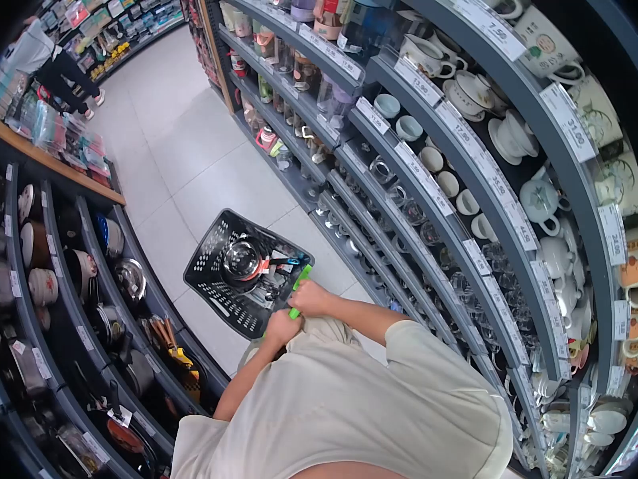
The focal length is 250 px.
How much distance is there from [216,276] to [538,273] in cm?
135.9

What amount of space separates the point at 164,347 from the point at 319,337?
109.7 centimetres

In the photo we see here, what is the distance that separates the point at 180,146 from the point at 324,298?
1.610m

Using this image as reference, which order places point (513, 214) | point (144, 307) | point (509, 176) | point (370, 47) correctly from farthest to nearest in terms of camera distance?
point (144, 307)
point (370, 47)
point (509, 176)
point (513, 214)

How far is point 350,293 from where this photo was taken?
1578 millimetres

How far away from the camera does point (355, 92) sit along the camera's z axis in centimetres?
46.7

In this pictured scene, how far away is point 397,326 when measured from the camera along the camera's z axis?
383 mm

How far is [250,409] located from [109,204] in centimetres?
169.2

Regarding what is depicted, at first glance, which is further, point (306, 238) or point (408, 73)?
point (306, 238)

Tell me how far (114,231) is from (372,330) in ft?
5.222

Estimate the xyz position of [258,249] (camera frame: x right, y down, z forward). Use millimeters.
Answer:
(-315, 50, 1238)

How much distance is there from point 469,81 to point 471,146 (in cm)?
11.9

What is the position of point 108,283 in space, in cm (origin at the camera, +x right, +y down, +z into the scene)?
(-101.1, 20.3, 83.3)

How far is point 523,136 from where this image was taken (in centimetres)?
28.3

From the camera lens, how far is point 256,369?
1.526 feet

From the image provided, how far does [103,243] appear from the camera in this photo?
3.216 ft

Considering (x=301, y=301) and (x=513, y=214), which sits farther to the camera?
(x=301, y=301)

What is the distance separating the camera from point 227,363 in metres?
1.346

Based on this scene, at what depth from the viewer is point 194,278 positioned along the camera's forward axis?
96.3cm

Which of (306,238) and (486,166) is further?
(306,238)

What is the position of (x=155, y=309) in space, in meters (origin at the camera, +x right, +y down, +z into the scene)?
(-0.994, 0.418, 1.196)

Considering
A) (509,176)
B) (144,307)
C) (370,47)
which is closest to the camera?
(509,176)

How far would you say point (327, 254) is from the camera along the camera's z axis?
1.564m
